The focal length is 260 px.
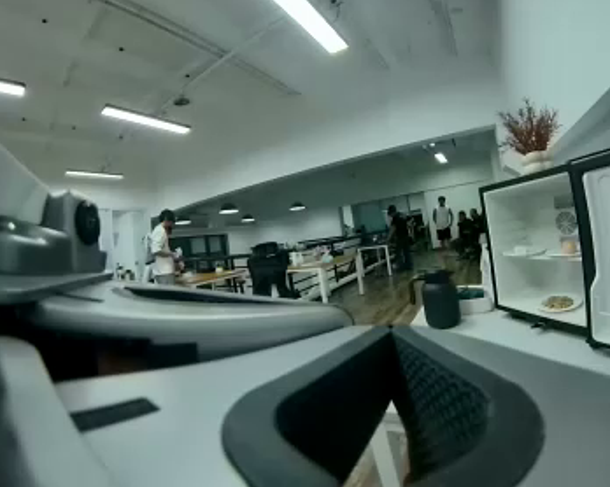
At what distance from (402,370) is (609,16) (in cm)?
104.8

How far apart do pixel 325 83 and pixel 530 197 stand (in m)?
3.620

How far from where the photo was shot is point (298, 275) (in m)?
4.675

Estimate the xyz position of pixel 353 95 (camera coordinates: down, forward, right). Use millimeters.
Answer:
(-2059, 3310, 576)

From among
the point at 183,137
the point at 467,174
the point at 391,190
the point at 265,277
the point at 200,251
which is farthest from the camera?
the point at 200,251

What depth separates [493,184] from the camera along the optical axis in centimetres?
72.0

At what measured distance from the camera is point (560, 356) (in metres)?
0.444

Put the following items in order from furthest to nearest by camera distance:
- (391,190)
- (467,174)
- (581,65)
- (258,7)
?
1. (391,190)
2. (467,174)
3. (258,7)
4. (581,65)

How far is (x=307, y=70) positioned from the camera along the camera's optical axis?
329.9cm

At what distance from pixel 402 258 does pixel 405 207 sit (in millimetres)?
1008

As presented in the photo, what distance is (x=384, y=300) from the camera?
12.438 ft

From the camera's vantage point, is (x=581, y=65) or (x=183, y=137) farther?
(x=183, y=137)

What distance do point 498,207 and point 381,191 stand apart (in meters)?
4.179

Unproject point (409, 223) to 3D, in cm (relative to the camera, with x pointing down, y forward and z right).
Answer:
(-35.0, 467.3, 192.0)

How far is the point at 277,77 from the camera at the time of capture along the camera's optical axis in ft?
11.442

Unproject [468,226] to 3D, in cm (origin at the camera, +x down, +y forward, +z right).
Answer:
(-23.2, 412.5, 290.2)

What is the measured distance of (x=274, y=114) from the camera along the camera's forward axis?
4.132 meters

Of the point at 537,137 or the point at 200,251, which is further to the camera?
the point at 200,251

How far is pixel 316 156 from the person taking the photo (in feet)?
12.392

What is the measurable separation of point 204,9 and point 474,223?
4.980 meters

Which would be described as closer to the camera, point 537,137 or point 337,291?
point 537,137

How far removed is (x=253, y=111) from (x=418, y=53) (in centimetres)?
290.1

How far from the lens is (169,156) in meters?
5.794
